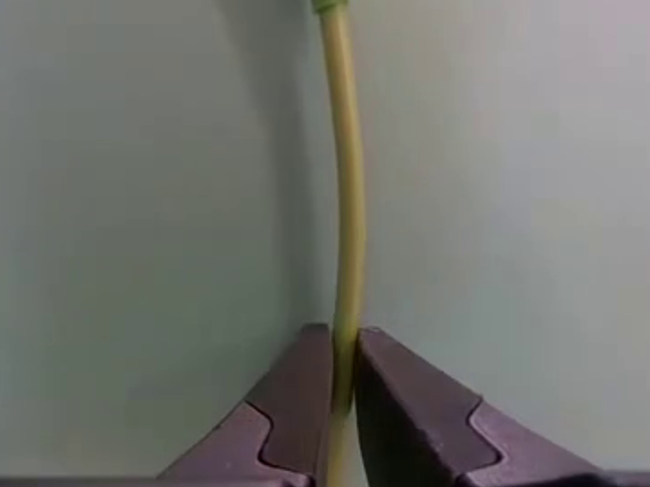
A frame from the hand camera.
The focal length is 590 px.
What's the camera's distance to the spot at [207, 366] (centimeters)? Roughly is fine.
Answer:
11
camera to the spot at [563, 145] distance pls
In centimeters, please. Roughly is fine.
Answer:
12
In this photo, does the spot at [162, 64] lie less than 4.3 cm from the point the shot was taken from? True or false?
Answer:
false
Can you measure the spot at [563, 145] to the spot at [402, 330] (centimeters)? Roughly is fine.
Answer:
5
